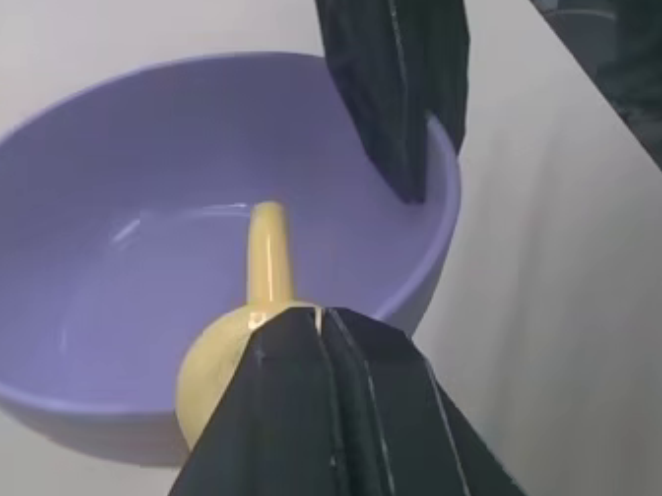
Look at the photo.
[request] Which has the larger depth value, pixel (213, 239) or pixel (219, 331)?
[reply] Pixel (213, 239)
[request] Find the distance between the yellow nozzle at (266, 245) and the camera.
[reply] 15.1 cm
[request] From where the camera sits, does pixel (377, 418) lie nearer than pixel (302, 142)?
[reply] Yes
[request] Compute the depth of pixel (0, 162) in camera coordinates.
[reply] 21.2 cm
